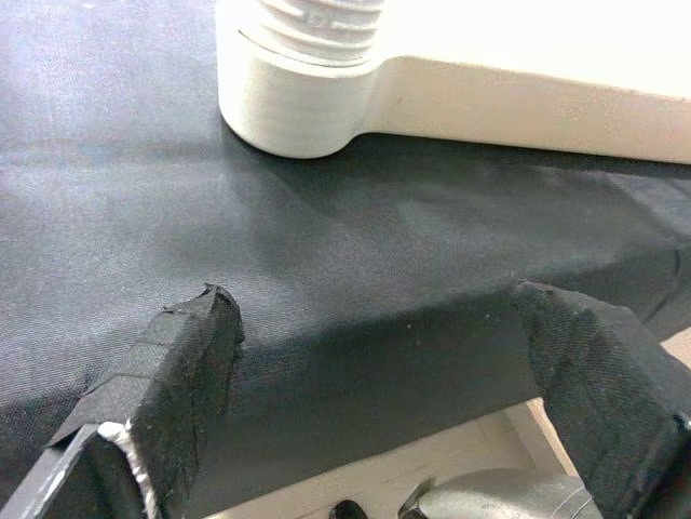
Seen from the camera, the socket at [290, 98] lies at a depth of 5 inches.
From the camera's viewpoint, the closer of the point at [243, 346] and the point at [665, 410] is the point at [665, 410].
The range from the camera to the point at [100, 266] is 5 inches.
